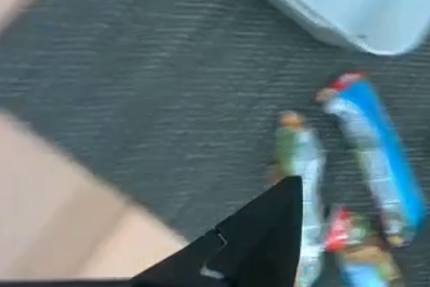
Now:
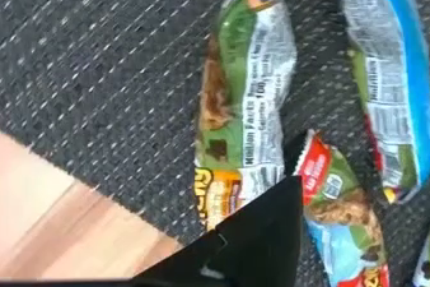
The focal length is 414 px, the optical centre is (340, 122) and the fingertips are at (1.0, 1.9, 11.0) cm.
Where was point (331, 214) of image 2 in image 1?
[358, 255]
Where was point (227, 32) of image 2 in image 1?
[280, 148]
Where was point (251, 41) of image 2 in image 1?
[295, 151]
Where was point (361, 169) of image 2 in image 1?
[376, 225]
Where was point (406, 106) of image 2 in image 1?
[391, 176]
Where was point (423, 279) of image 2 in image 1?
out of view
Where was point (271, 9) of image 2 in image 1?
[305, 132]
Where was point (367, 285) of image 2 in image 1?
out of view
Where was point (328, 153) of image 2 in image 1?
[352, 216]
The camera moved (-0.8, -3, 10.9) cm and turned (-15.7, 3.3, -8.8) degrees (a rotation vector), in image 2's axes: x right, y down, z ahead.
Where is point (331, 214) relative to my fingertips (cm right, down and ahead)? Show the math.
In image 1: (358, 255)
Lens distortion: small
Corrected for the turn = (358, 255) rotated by (15.7, -3.3, 8.8) degrees = (323, 137)
Disparity in y = 137 - 214 = -77 px
Pixels from centre = 137 - 122 = 15 px
Depth = (focal length * move down - pixels from centre * move ahead) / disparity = (414 * (-3) - 15 * 10.9) / (-77) = (-1242 - 163.5) / (-77) = -1405.5 / (-77) = 18.3 cm
Right of the camera = (x - centre x) * depth / focal length = (331 - 340) * 18.3 / 414 = -0.4 cm
Down from the camera = (y - centre y) * depth / focal length = (214 - 122) * 18.3 / 414 = 4.1 cm
Offset = (right, down, depth) - fingertips = (-0.4, 4.1, 18.3) - (1.0, 1.9, 11.0) = (-1.4, 2.2, 7.3) cm
Would the fingertips close on that exact spot? no
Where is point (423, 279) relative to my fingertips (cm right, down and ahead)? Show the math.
In image 1: out of view, so can't triangulate
Depth by eye ≈ 24.2 cm
Right of the camera = (x - centre x) * depth / focal length = (423 - 340) * 24.2 / 414 = 4.9 cm
Down from the camera = (y - centre y) * depth / focal length = (279 - 122) * 24.2 / 414 = 9.2 cm
Offset = (right, down, depth) - fingertips = (4.9, 9.2, 24.2) - (1.0, 1.9, 11.0) = (3.9, 7.3, 13.2) cm
Would the fingertips close on that exact spot? no
